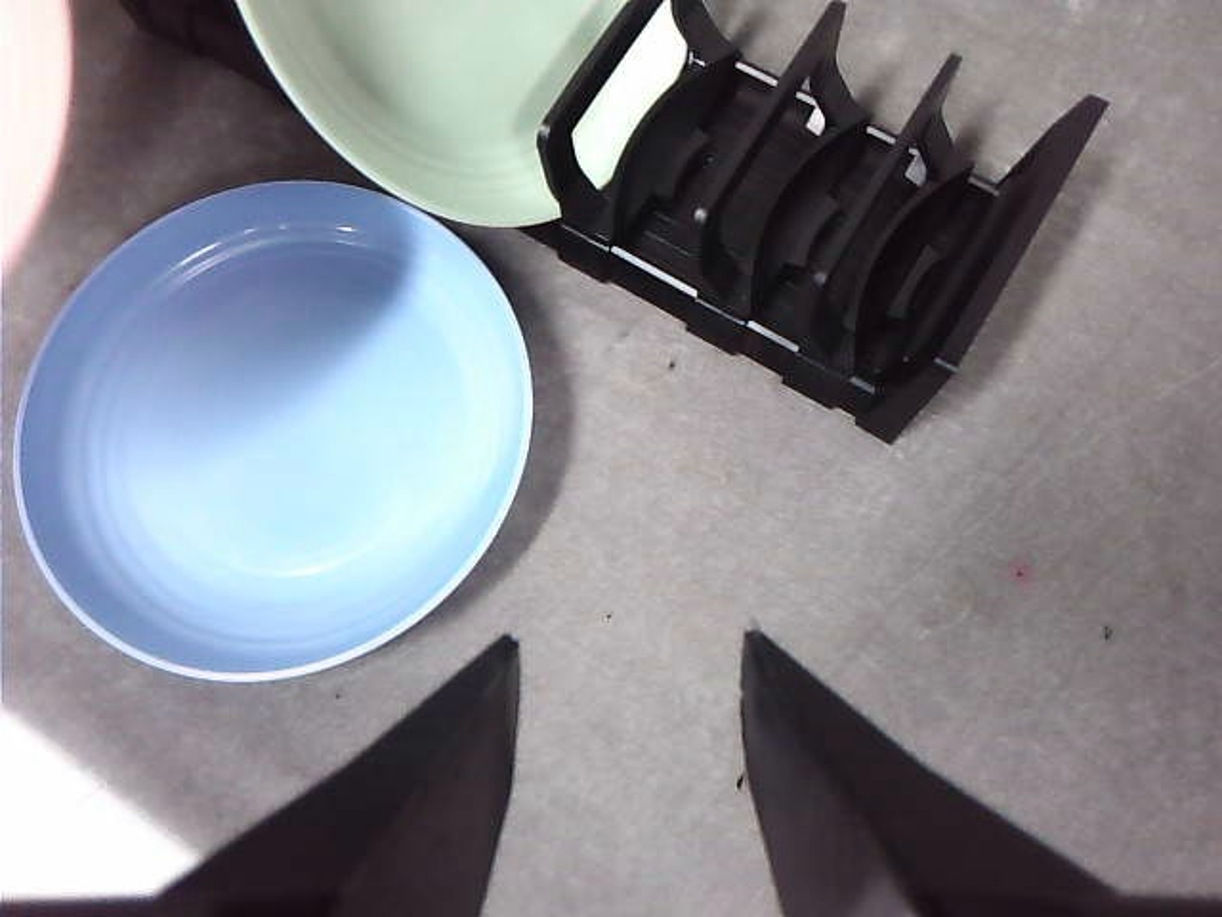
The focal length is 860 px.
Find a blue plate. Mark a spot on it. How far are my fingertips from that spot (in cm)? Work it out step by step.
Where the fingertips would meet: at (633, 662), depth ≈ 12.3 cm
Blue plate: at (273, 421), depth ≈ 35.1 cm
Forward = object depth - fingertip depth = 35.1 - 12.3 = 22.8 cm
Right of the fingertips ≈ -14.4 cm
Down from the fingertips ≈ -4.4 cm
Straight-line distance = sqrt(forward^2 + right^2 + down^2) = sqrt(22.8^2 + (-14.4)^2 + (-4.4)^2) = 27.3 cm
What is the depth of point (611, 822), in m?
0.315
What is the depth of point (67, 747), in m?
0.327
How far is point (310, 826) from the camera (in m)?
0.076
